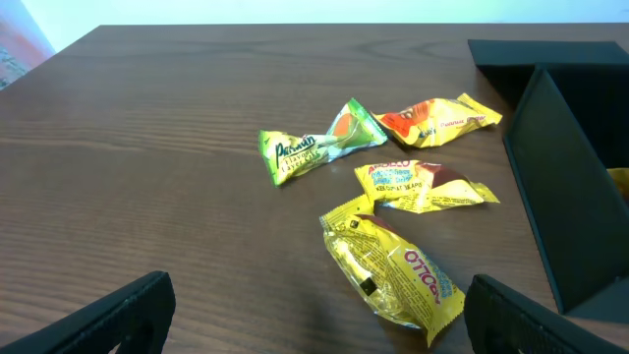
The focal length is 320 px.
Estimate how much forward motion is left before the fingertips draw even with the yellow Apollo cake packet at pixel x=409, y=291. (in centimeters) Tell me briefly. Something like 7.6 cm.
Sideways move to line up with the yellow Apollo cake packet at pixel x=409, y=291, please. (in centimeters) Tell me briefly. 5.8 cm right or so.
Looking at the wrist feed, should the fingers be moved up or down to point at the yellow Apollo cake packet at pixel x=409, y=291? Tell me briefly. Down, toward the yellow Apollo cake packet at pixel x=409, y=291.
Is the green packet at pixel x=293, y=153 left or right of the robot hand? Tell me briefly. Left, I think.
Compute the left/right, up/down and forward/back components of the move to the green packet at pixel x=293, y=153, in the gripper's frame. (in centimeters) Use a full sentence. It's 2.1 cm left, 3.6 cm down and 19.8 cm forward in the gripper's frame.
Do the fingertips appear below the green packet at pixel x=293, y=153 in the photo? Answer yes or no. Yes.
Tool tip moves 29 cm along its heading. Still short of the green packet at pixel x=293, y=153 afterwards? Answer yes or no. No
